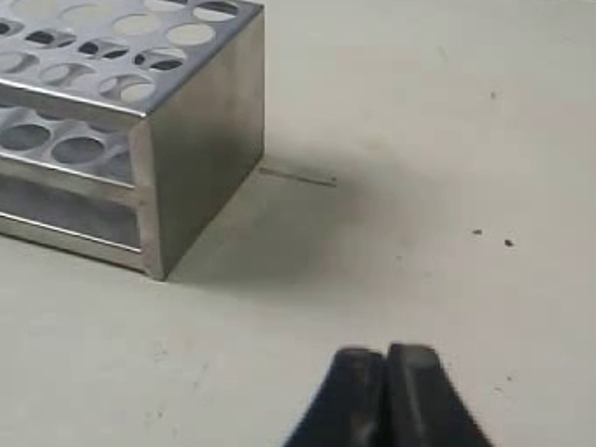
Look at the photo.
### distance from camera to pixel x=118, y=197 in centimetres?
about 36.1 cm

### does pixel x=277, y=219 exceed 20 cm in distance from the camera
yes

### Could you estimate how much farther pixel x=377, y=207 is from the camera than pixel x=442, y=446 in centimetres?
about 33.9 cm

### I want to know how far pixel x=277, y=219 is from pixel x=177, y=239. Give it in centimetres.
about 5.5 cm

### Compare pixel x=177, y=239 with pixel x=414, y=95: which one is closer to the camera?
pixel x=177, y=239

